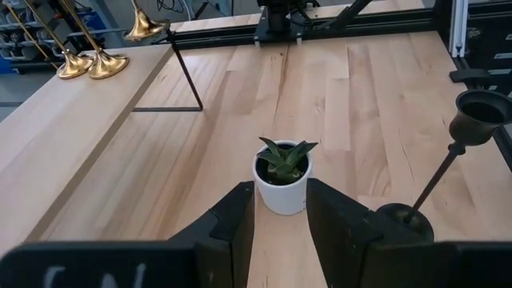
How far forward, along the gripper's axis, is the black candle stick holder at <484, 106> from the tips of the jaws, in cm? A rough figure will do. The approach-axis offset between the TCP and the black candle stick holder at <484, 106> is 7 centimetres.
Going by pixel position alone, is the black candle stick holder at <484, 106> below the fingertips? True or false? False.
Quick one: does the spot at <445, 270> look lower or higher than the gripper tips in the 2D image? The spot at <445, 270> is lower in the 2D image.
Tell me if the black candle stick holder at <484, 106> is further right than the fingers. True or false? true
